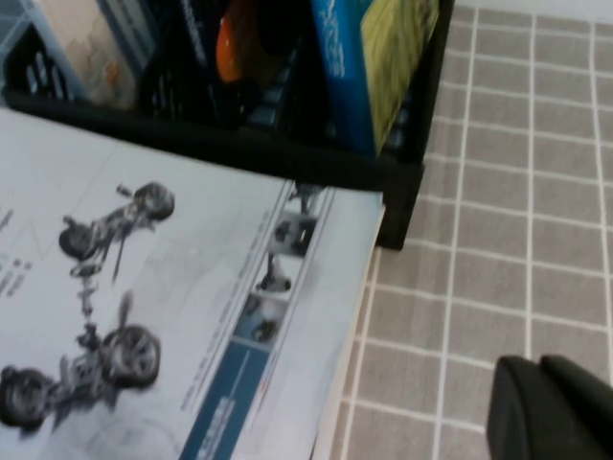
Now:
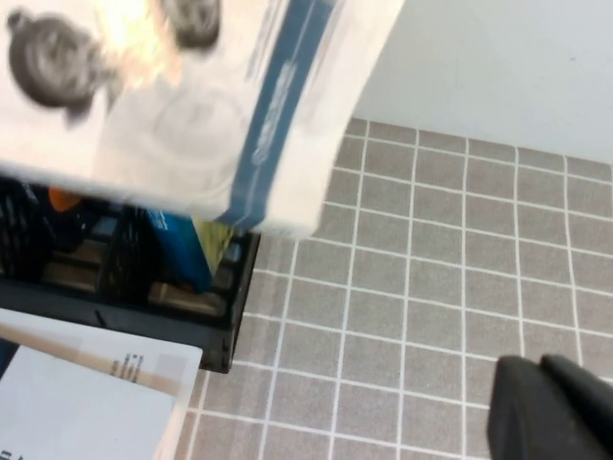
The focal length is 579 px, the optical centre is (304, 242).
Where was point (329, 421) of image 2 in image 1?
[522, 302]
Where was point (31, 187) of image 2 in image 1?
[200, 36]
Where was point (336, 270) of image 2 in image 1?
[514, 156]
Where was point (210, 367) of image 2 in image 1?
[383, 241]
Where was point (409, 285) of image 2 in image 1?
[602, 170]
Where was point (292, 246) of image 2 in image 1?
[460, 132]
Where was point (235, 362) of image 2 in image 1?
[407, 240]
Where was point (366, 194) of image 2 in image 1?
[539, 83]
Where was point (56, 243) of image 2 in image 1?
[220, 121]
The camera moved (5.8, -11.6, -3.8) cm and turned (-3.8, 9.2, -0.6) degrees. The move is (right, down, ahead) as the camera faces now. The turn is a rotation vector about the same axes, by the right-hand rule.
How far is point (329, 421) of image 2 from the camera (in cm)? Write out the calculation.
Same point in image 1: (522, 302)
Lens distortion: small
Without the rotation = (522, 302) rotated by (3.8, -9.2, 0.6) degrees = (420, 263)
Disparity in y = 263 - 421 = -158 px
Pixels from centre = 263 - 242 = 21 px
Depth = (focal length * move down - pixels from centre * move ahead) / disparity = (579 * (-11.6) - 21 * (-3.8)) / (-158) = (-6716.4 - (-79.8)) / (-158) = -6636.6 / (-158) = 42.0 cm
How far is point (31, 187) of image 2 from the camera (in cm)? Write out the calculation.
Same point in image 1: (200, 36)
Lens distortion: small
Without the rotation = (200, 36) rotated by (3.8, -9.2, 0.6) degrees = (99, -20)
Disparity in y = -20 - 187 = -207 px
Pixels from centre = -20 - 242 = -262 px
Depth = (focal length * move down - pixels from centre * move ahead) / disparity = (579 * (-11.6) - (-262) * (-3.8)) / (-207) = (-6716.4 - 995.6) / (-207) = -7712 / (-207) = 37.3 cm
